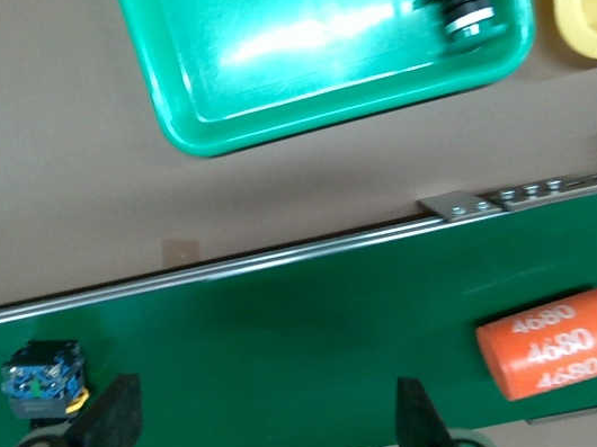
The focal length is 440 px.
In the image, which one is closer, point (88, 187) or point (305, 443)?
point (305, 443)

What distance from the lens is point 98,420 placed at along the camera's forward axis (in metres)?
0.12

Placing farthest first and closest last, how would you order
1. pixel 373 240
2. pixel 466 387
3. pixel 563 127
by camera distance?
pixel 563 127 → pixel 466 387 → pixel 373 240

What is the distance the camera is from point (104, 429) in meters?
0.12

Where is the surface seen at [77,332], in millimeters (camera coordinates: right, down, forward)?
(-145, 72, 285)

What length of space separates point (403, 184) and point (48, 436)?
0.27 metres

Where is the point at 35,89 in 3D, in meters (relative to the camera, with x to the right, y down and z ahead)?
(-0.189, -0.096, 0.314)

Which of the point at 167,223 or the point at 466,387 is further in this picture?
the point at 167,223

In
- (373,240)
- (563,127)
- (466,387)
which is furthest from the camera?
(563,127)

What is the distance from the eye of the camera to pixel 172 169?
0.33 meters

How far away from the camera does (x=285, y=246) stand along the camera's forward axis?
1.117ft

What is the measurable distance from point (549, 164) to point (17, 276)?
42.3cm

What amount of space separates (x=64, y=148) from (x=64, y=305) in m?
0.12

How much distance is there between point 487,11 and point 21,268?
1.268 feet

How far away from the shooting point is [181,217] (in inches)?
13.23

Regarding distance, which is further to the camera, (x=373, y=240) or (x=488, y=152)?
(x=488, y=152)

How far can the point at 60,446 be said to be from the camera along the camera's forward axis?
10.7cm

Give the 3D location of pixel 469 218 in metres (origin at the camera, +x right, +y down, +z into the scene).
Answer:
(0.104, -0.003, 0.265)

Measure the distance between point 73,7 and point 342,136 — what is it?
8.11 inches

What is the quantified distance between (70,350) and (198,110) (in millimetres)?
184

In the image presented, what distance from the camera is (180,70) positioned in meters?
0.31

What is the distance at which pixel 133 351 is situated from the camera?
0.29 meters

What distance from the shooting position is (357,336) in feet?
0.92
